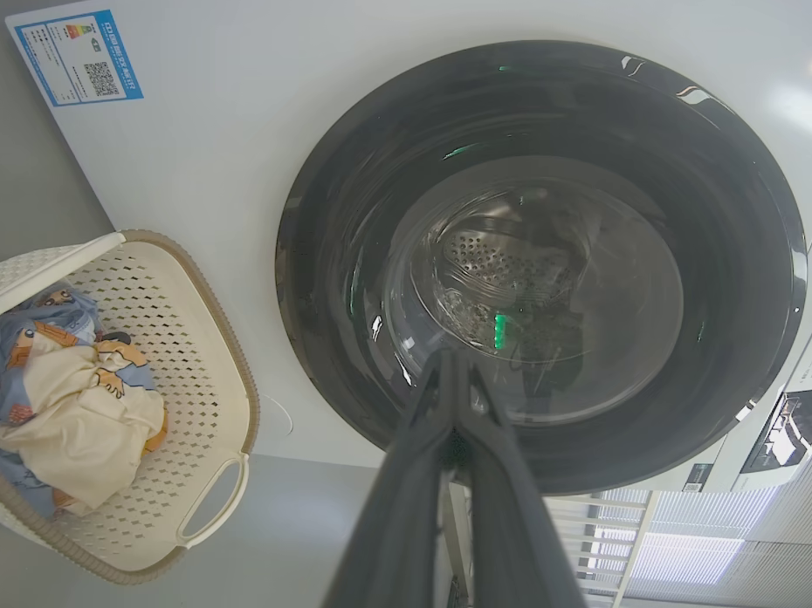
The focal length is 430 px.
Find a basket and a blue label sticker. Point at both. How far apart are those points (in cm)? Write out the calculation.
Basket: pixel (130, 269), depth: about 40.3 cm
Blue label sticker: pixel (72, 46), depth: about 33.0 cm
Offset across the image: about 17.8 cm
Depth offset = 40.3 - 33.0 = 7.3 cm
Distance = sqrt(offset across the image^2 + depth offset^2) = sqrt(17.8^2 + 7.3^2) = 19.2 cm
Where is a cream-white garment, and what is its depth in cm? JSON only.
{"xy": [79, 443], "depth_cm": 35.2}
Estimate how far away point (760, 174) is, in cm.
29.5
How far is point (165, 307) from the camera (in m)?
0.435
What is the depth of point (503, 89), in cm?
28.4
